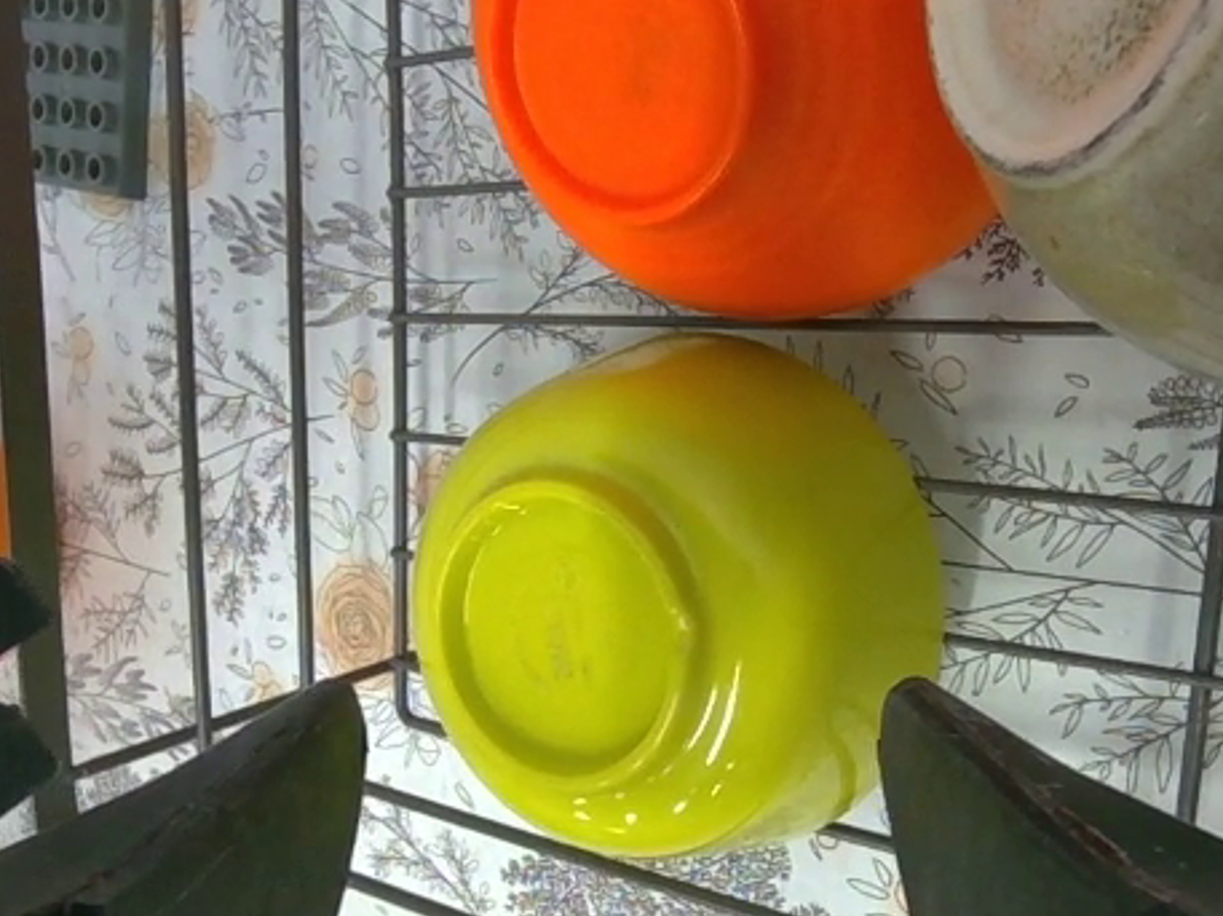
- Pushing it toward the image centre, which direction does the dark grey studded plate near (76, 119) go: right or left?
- right
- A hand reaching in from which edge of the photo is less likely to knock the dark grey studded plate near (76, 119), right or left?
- right
